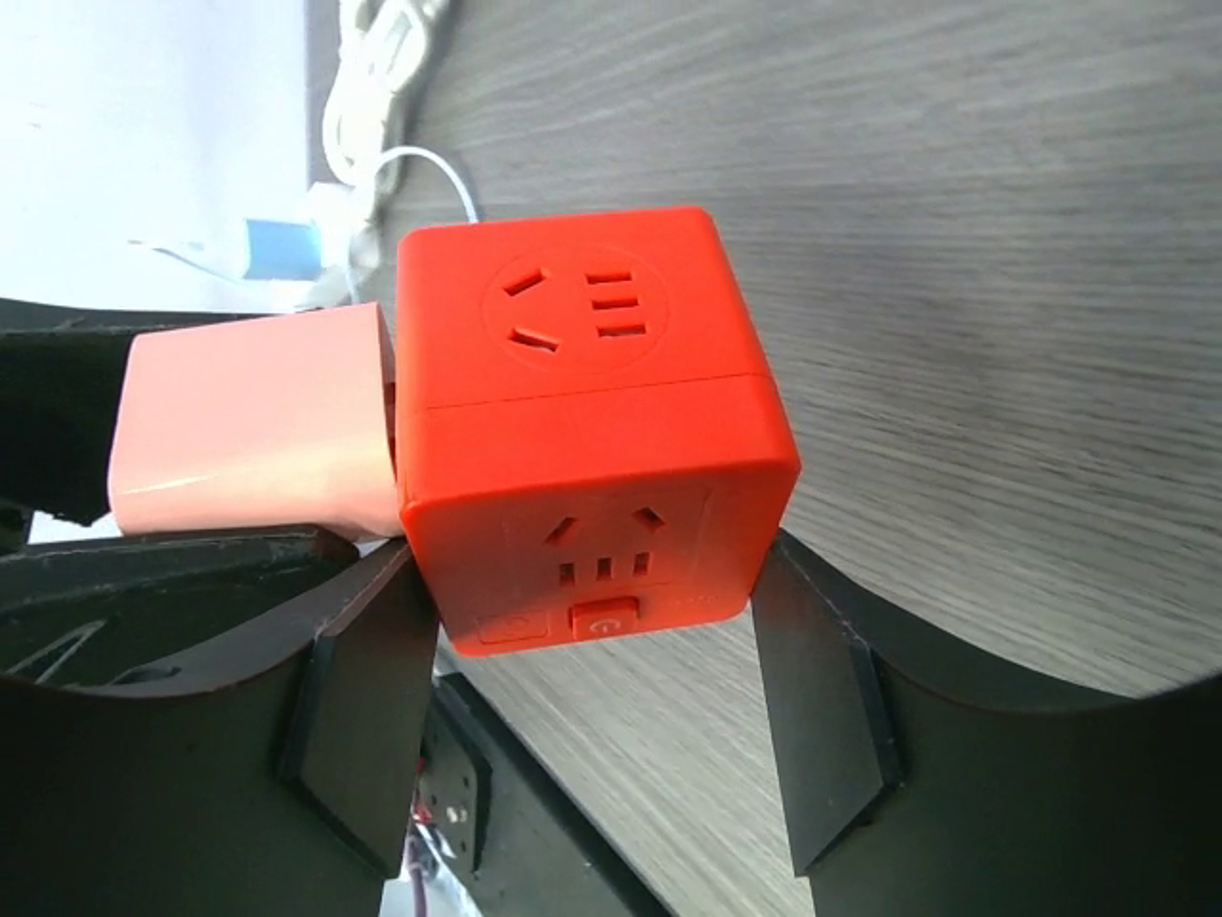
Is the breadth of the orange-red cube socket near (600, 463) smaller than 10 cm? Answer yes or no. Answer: Yes.
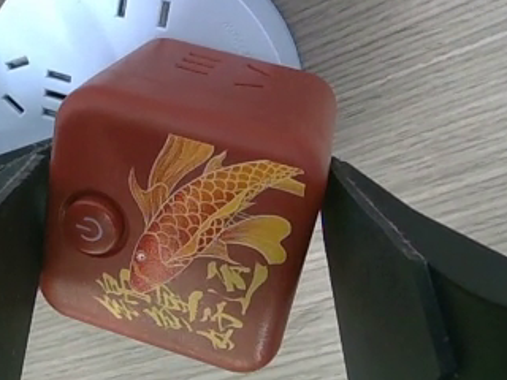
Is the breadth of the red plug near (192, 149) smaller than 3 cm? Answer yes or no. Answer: No.
